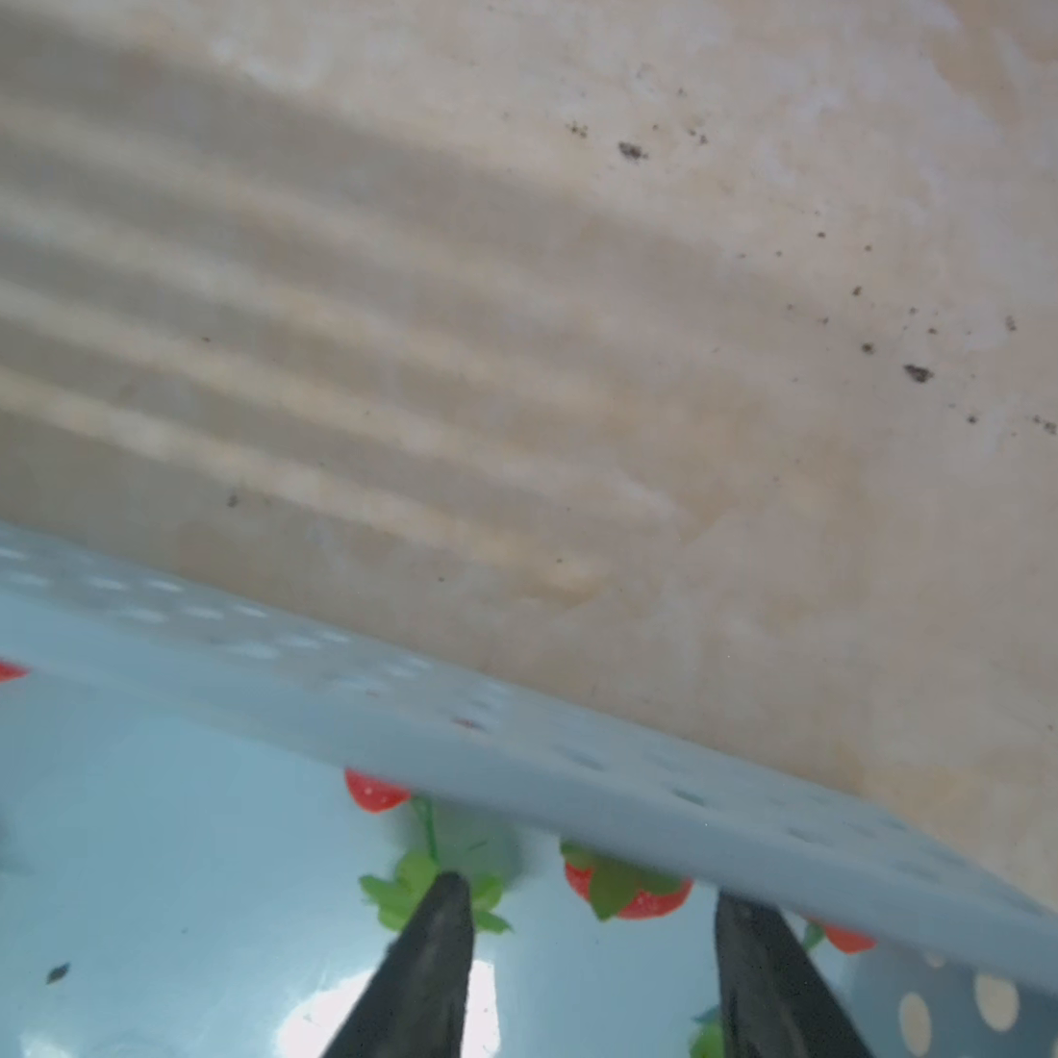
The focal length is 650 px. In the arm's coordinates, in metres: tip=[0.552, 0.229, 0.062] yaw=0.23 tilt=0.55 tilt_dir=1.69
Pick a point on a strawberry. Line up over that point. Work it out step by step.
Strawberry: pixel (626, 892)
Going straight down, the gripper lands at: (591, 782)
Offset right in the picture: about 0.007 m
Offset up in the picture: about -0.016 m
Picture right, in the arm's axes = (cos(yaw), sin(yaw)) = (cos(0.23), sin(0.23)) = (0.974, 0.228)
Picture up, in the arm's axes = (-sin(yaw), cos(yaw)) = (-0.228, 0.974)
Move = offset right * picture right + offset up * picture up = 0.007 * (0.974, 0.228) + (-0.016) * (-0.228, 0.974) = (0.010, -0.014) m
New position = tip + move = (0.552, 0.229) + (0.010, -0.014) = (0.562, 0.215) m
Length of the move = sqrt(0.010^2 + (-0.014)^2) = 0.017 m
Lined up before the move (within 0.02 m)? 0.017 < 0.02, so yes
